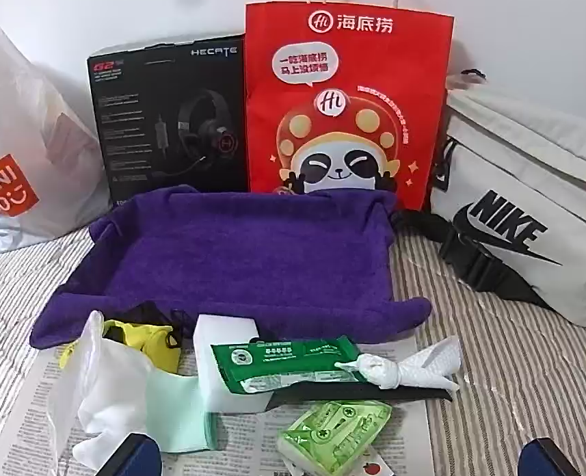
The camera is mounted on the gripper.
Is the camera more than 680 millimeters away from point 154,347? No.
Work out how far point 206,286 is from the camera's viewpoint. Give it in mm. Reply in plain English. Somewhere near 436 millimeters.
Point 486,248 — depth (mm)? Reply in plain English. Maybe 426 millimeters.
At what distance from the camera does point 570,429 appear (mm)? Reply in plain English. About 275 millimeters.
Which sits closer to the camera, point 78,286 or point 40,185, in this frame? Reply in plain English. The closer one is point 78,286.
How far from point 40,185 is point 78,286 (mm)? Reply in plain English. 185 millimeters
